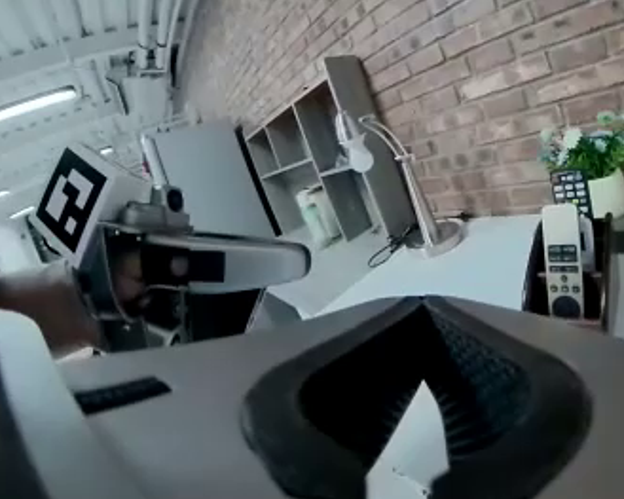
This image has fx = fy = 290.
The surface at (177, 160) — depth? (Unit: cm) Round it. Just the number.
175
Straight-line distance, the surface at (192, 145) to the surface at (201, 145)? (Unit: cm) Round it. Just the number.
6
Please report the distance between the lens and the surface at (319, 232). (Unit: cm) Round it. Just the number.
115
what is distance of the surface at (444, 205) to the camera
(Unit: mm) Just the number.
798
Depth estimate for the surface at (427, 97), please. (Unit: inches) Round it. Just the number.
25
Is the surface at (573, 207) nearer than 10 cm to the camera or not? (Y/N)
N
